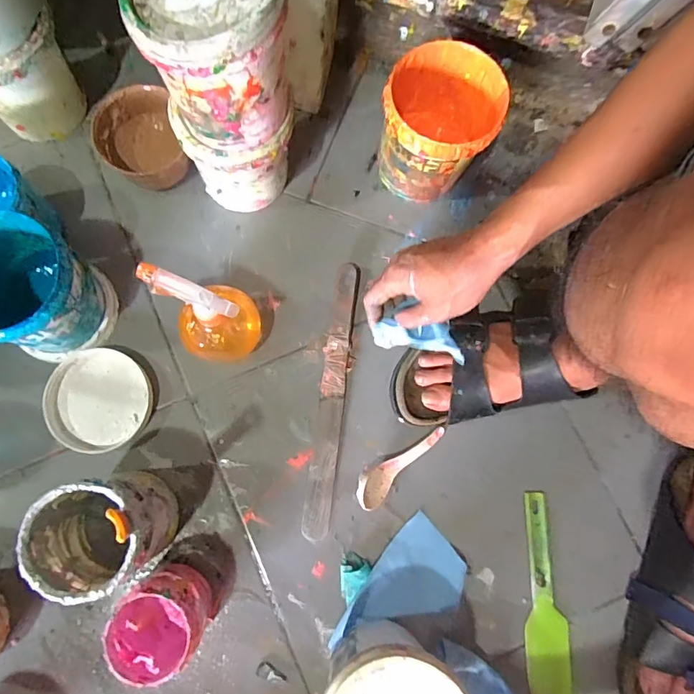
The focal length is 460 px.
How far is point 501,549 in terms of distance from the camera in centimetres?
53.1

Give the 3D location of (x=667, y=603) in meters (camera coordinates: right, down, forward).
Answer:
(0.322, 0.262, 0.488)

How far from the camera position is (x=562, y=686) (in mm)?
503

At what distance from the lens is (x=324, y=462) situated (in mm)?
529

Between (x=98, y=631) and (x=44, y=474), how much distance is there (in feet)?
0.601

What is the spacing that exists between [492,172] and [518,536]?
0.432 m

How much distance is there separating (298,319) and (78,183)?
340mm

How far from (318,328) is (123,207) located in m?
0.290

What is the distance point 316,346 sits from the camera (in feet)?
1.808

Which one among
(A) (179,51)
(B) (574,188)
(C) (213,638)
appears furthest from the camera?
(C) (213,638)

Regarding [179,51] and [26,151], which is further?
[26,151]

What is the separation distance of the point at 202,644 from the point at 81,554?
0.529 feet

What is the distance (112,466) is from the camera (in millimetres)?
490

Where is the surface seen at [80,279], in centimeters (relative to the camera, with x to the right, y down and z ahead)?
(-28.2, -7.1, 46.1)

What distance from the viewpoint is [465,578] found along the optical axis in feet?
1.678

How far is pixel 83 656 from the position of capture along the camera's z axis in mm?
459

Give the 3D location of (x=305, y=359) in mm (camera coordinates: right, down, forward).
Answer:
(-51, 16, 545)

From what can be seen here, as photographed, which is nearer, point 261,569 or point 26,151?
point 261,569

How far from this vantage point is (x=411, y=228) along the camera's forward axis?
597 mm

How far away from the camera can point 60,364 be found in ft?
1.665

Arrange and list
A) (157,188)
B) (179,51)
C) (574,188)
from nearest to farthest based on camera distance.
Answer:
(179,51) → (574,188) → (157,188)

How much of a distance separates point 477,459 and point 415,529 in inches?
4.45

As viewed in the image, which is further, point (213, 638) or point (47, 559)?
point (213, 638)
